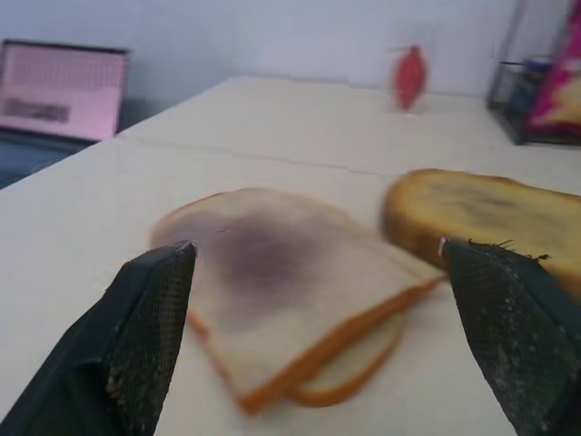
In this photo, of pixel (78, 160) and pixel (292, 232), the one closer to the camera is pixel (292, 232).
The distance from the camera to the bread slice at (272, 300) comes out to 174 millimeters.
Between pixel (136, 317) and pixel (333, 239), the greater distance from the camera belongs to pixel (333, 239).
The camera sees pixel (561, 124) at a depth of 436 millimeters.
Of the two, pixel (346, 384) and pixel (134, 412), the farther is pixel (346, 384).
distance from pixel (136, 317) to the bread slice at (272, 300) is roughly 114 millimeters
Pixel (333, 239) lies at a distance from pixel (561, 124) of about 396 millimeters.
